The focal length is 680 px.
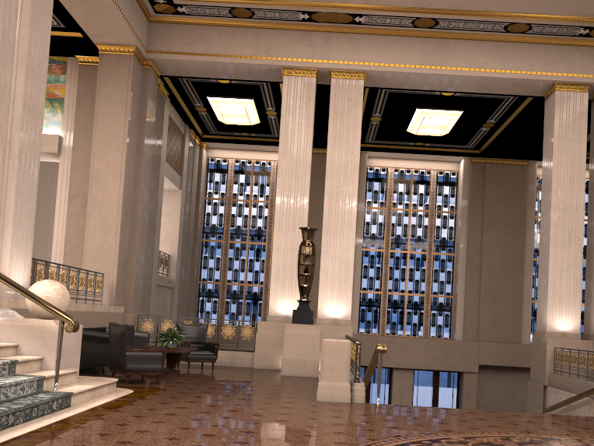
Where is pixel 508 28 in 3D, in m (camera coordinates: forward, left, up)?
(14.29, -4.33, 3.97)

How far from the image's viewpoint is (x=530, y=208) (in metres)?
21.1

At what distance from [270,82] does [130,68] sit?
10.5 feet

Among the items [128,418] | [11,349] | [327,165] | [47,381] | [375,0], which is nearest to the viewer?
[128,418]

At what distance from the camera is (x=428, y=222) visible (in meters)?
21.7

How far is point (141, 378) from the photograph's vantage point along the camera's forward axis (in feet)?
32.9

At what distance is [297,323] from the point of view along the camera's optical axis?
41.6 feet

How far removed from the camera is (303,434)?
239 inches

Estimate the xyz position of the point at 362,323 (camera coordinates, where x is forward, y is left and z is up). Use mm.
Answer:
(21341, -2069, -3157)

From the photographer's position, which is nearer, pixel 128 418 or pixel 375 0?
pixel 128 418

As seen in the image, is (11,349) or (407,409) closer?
(11,349)

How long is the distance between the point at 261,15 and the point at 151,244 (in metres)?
5.77

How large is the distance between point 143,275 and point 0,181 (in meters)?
6.56

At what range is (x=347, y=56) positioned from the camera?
580 inches

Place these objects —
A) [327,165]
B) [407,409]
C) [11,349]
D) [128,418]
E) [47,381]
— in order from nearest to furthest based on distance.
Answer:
[128,418]
[47,381]
[11,349]
[407,409]
[327,165]

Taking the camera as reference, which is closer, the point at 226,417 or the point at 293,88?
the point at 226,417

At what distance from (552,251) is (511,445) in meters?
8.82

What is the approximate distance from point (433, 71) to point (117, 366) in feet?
29.6

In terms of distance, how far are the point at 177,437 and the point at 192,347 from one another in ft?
21.2

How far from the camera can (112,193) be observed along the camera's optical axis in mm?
13913

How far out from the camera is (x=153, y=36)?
1492 cm

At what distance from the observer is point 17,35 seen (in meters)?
9.45

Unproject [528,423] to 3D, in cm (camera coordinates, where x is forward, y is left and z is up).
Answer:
(762, -265, -229)
